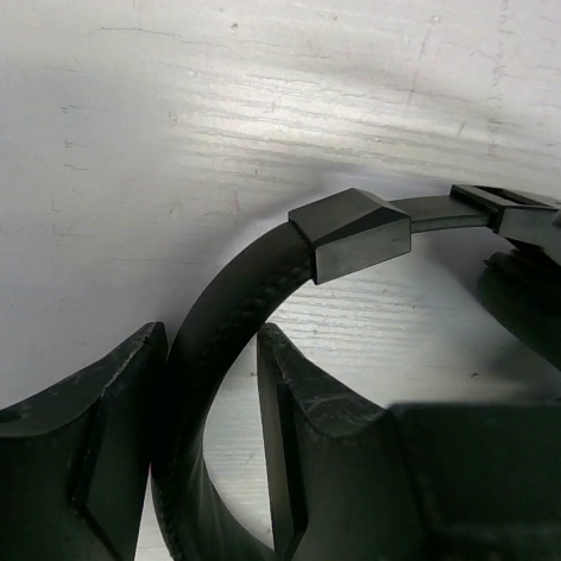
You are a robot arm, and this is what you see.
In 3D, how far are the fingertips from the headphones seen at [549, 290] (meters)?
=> 0.101 m.
